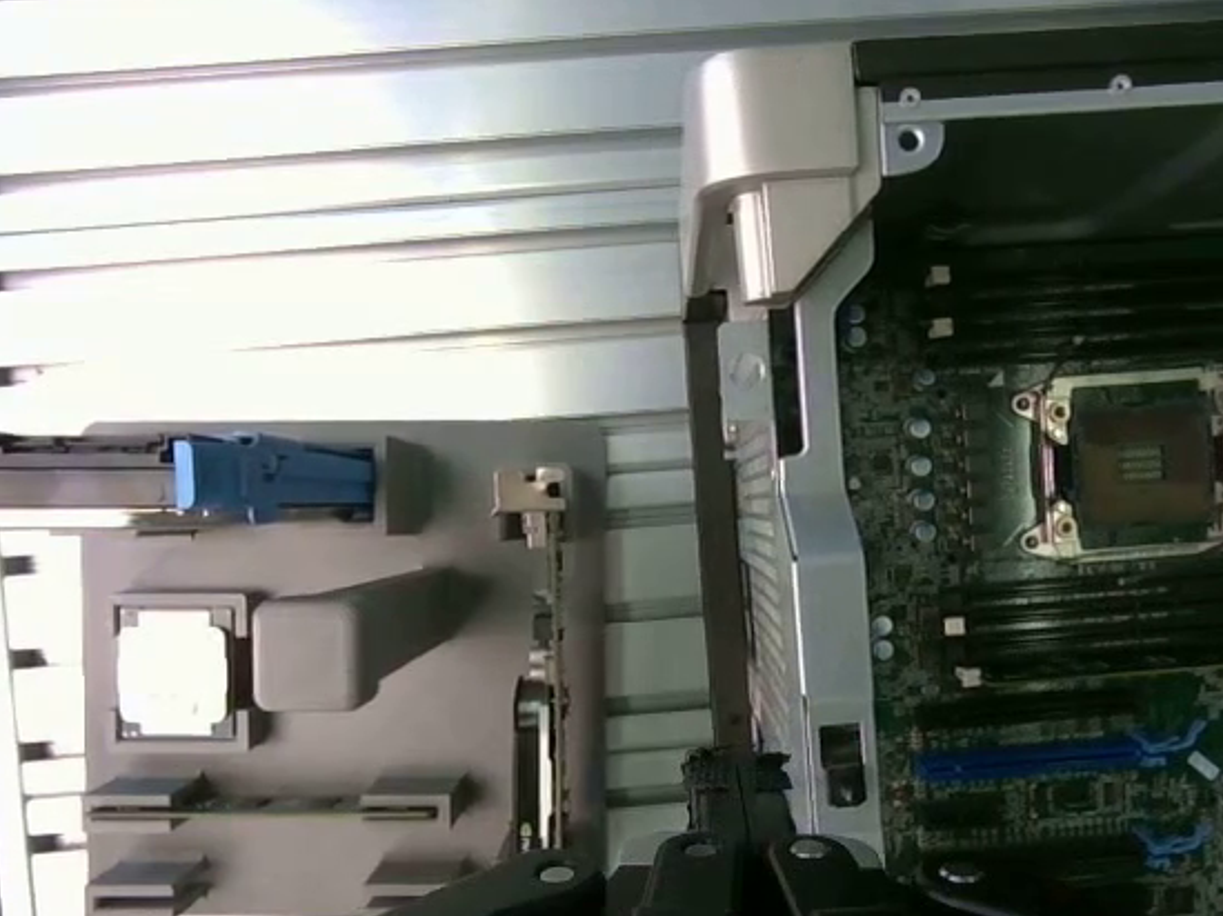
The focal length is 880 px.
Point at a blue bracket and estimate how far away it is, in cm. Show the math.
Location: (252, 476)
Edges: (273, 436), (273, 521)
Apparent size = 521 − 436 = 85 px
True size ≈ 2.4 cm
Distance = focal length × true size ÷ apparent size = 880 × 2.4 ÷ 85 = 24.8 cm
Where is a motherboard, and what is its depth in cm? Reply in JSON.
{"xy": [1121, 450], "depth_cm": 35.1}
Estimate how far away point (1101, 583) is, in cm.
35.3
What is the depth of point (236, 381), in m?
0.368
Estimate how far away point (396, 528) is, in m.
0.336
